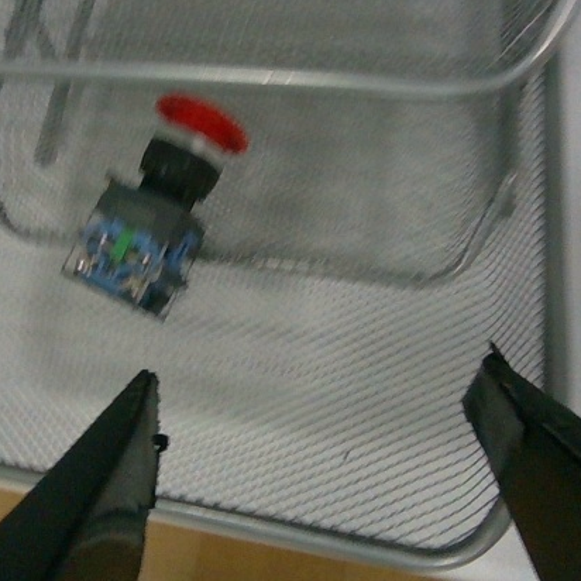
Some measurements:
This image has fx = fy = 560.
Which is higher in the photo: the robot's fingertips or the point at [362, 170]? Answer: The point at [362, 170] is higher in the photo.
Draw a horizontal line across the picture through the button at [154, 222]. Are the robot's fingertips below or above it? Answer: In the picture, the robot's fingertips are below the button at [154, 222].
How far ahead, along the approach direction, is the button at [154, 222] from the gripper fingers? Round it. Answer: 11 centimetres along the approach axis.
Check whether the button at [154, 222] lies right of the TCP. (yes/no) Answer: No.
